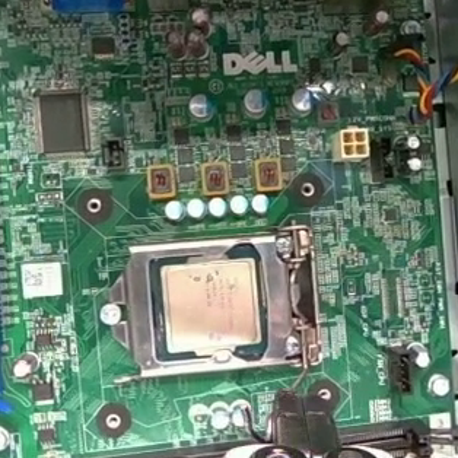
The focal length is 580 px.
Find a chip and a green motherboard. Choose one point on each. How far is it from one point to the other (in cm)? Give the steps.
Chip: at (61, 115), depth ≈ 19.8 cm
Green motherboard: at (155, 137), depth ≈ 20.3 cm
Difference in the image plane ≈ 3.2 cm
Depth difference = 20.3 − 19.8 = 0.5 cm
Distance = √(difference in the image plane² + depth difference²) = √(3.2² + 0.5²) = 3.2 cm
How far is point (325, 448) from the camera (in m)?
0.132
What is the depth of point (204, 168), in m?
0.198
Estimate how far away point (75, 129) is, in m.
0.199
